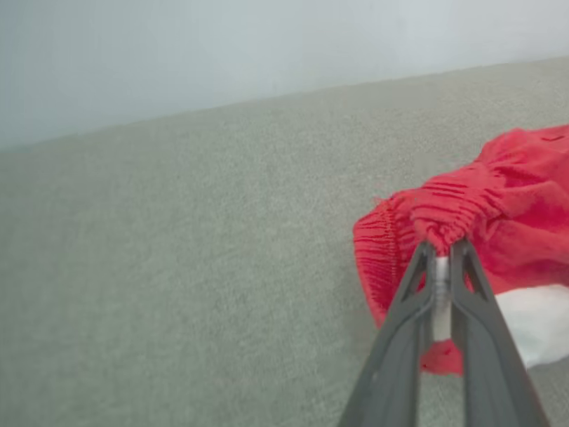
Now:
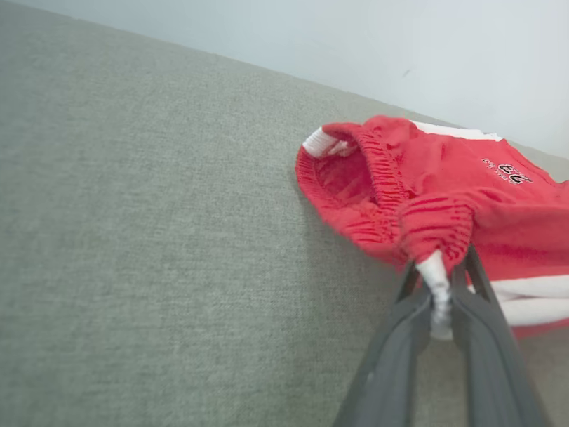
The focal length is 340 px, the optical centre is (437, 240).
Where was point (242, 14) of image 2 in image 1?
[214, 39]
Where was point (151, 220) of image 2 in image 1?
[277, 358]
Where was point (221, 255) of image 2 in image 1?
[351, 366]
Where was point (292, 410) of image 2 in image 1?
out of view
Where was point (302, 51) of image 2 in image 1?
[287, 50]
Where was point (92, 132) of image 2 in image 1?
[175, 283]
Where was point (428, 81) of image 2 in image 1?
[425, 23]
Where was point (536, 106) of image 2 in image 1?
out of view
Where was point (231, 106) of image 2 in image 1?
[270, 181]
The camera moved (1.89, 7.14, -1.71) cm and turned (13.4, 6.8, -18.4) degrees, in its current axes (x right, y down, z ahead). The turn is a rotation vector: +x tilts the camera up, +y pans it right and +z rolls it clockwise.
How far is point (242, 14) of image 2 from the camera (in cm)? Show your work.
Match in image 1: (214, 39)
Lens distortion: too large to triangulate
Depth by eye ≈ 43.0 cm
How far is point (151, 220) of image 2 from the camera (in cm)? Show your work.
Match in image 1: (277, 358)
Lens distortion: too large to triangulate
Depth by eye ≈ 15.5 cm
